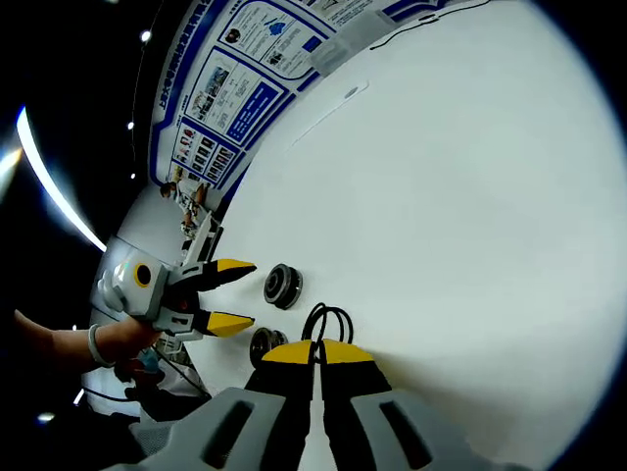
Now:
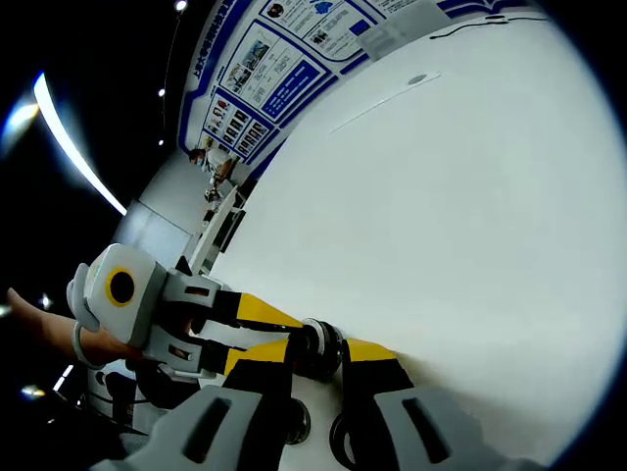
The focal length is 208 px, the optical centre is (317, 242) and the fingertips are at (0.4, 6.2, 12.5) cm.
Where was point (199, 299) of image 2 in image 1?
[192, 273]
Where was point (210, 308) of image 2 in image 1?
[200, 274]
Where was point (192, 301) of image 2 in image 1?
[188, 276]
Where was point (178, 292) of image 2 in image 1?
[178, 276]
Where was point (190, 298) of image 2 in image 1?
[187, 275]
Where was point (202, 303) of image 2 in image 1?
[195, 274]
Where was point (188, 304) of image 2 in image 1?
[186, 281]
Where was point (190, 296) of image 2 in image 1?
[186, 274]
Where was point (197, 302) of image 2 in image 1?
[191, 275]
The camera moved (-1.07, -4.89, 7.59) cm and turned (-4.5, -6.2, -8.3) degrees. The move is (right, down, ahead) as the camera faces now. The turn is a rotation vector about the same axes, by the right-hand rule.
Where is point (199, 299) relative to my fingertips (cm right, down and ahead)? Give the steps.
In image 1: (192, 273)
Lens distortion: too large to triangulate
Depth by eye: about 13.6 cm
Right of the camera: about -9.0 cm
Down from the camera: about 4.3 cm
Offset = (right, down, depth) - fingertips = (-9.0, 4.3, 13.6) - (0.4, 6.2, 12.5) = (-9.4, -1.9, 1.1) cm
Between the fingers? no
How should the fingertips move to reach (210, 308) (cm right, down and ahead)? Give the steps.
In image 1: (200, 274)
Lens distortion: too large to triangulate
Depth by eye: about 13.3 cm
Right of the camera: about -7.9 cm
Down from the camera: about 4.8 cm
Offset = (right, down, depth) - fingertips = (-7.9, 4.8, 13.3) - (0.4, 6.2, 12.5) = (-8.3, -1.4, 0.8) cm
Between the fingers? no
